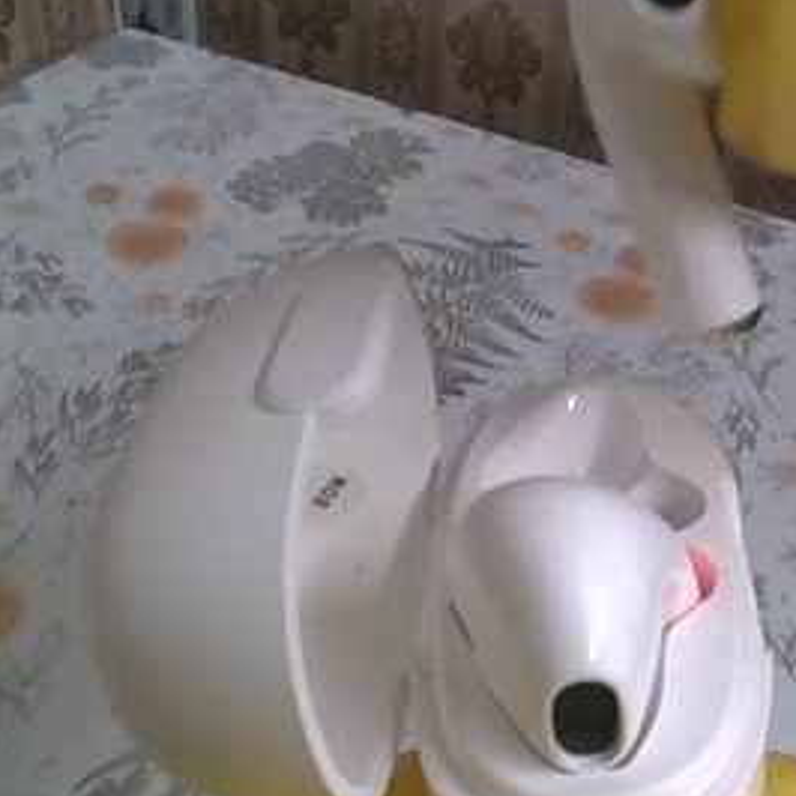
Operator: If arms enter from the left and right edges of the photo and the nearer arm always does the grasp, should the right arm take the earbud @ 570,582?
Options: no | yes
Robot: yes
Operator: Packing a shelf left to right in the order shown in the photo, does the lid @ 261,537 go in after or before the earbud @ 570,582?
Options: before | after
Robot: before
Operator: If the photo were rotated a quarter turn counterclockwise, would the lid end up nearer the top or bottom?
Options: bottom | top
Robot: bottom
